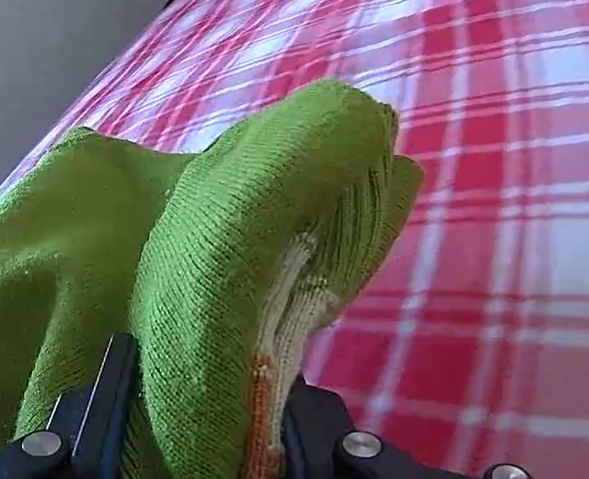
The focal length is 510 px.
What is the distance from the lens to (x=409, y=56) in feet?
1.213

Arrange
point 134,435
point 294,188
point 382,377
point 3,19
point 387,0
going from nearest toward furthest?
point 134,435
point 294,188
point 382,377
point 387,0
point 3,19

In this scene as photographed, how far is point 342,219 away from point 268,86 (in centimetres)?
37.2

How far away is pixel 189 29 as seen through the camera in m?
0.815

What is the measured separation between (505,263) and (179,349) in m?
0.159

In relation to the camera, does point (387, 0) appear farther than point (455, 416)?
Yes

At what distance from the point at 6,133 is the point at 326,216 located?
168.1 centimetres

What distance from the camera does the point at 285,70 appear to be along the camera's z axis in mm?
467

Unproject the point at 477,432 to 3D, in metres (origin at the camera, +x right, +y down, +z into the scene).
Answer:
(0.067, 0.067, 0.161)

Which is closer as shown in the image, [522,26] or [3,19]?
[522,26]

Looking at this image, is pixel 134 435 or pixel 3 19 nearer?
pixel 134 435

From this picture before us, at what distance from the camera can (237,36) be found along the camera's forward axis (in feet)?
2.080

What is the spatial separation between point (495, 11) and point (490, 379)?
0.304 meters

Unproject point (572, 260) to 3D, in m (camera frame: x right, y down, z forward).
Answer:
(0.117, 0.010, 0.187)

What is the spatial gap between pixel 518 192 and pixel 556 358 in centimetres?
9.1

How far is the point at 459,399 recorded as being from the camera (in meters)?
0.173

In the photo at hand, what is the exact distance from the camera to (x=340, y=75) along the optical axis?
0.401 meters

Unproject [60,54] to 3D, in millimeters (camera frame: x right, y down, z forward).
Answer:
(-845, -688, 1617)

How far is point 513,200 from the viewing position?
0.226 metres

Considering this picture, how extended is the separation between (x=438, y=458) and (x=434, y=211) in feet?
0.413

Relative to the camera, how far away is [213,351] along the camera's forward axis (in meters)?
0.093

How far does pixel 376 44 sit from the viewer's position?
1.339 feet

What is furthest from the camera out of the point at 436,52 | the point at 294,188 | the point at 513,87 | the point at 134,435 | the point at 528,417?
the point at 436,52
